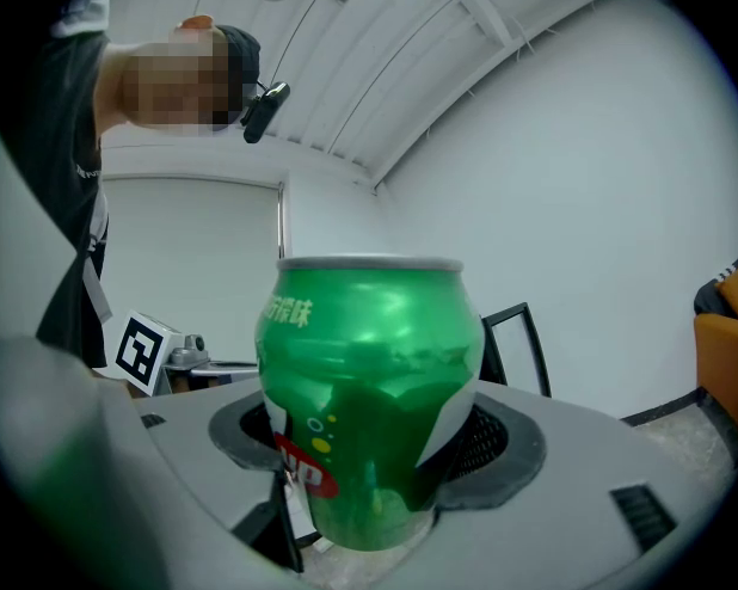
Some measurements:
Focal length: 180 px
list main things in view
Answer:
drink can, gripper jaws, person, cube with black-and-white marker, orange seat-like object, walls, ceiling
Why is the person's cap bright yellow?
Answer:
It isn't yellow; the headwear looks dark.
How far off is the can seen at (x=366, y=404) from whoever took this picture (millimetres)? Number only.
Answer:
52
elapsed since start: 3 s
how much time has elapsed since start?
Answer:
3 s
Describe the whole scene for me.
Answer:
A green drink can sits right in front of the camera, between the dark-padded gripper jaws. A person in dark clothing with a blurred face and a device on their head leans in at upper left. The room behind has pale walls, a ribbed white ceiling and something orange at the right edge.
